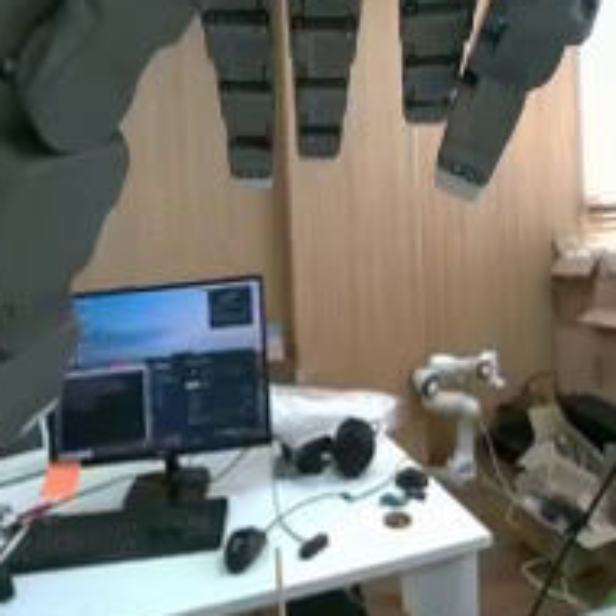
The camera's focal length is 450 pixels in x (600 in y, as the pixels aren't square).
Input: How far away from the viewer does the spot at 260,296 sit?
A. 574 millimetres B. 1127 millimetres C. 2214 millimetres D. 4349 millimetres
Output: B
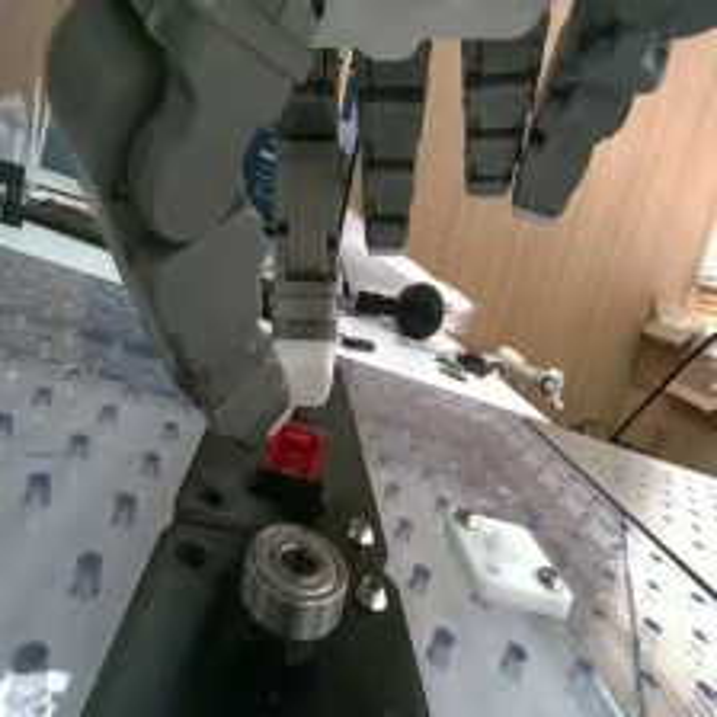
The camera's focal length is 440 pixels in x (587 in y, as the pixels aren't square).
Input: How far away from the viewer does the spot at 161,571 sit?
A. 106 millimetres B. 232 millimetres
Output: A
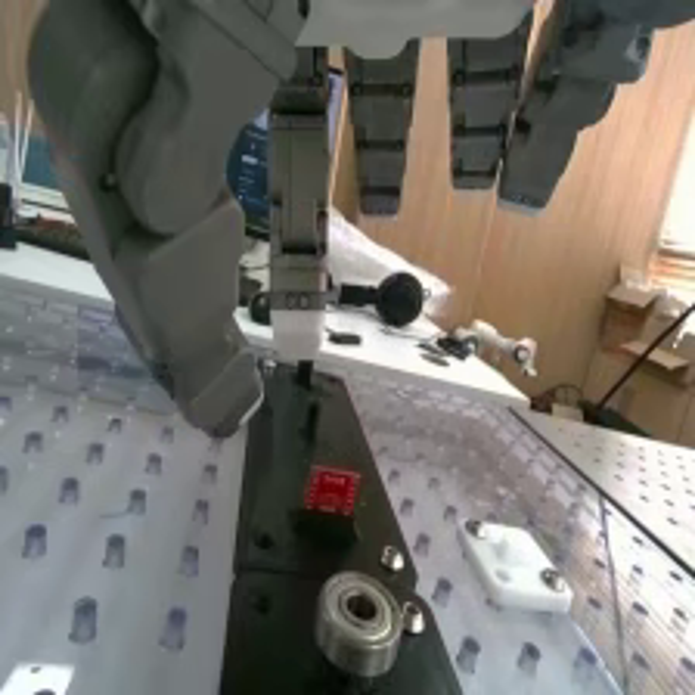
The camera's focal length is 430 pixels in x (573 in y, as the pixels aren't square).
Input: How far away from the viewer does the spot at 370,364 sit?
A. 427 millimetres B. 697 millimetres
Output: B
